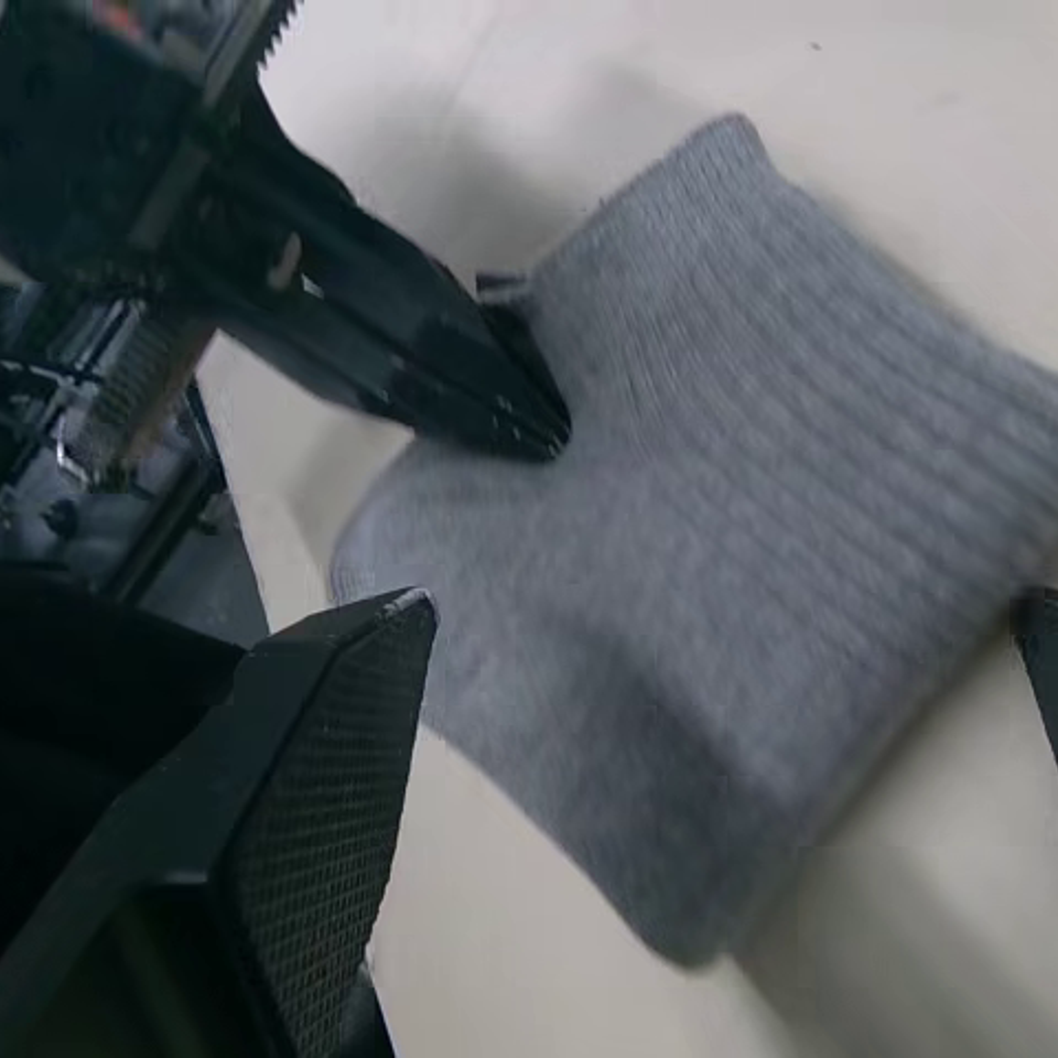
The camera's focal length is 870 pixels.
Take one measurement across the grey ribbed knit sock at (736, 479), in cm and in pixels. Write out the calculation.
True size ≈ 8.8 cm
Edge pixels: (494, 777), (900, 280)
Apparent size = √((900 − 494)² + (777 − 280)²) = 642 px
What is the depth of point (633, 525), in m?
0.13
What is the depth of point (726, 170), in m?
0.13
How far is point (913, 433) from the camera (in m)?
0.10
